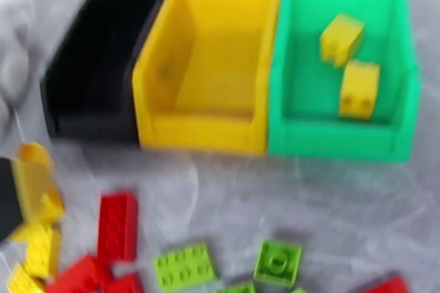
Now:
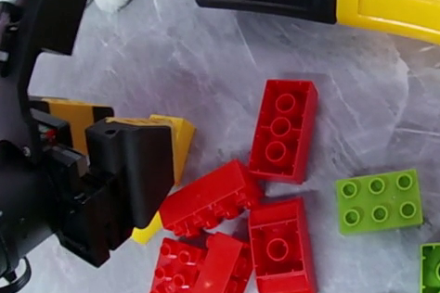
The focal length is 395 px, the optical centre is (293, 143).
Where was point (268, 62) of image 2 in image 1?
[103, 178]
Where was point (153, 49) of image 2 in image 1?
hidden
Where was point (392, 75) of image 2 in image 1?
[186, 177]
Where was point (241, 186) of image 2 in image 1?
[94, 271]
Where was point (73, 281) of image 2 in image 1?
out of view
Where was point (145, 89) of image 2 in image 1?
hidden
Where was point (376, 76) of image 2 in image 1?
[175, 179]
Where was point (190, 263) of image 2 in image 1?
out of view
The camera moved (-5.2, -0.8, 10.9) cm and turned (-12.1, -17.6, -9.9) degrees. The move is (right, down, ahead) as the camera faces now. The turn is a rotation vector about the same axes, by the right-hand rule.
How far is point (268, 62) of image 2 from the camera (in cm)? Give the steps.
Match in image 1: (103, 178)
Lens distortion: too large to triangulate
Depth by eye ≈ 29.0 cm
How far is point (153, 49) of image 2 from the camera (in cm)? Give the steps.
Match in image 1: hidden, so can't triangulate
Depth by eye ≈ 33.2 cm
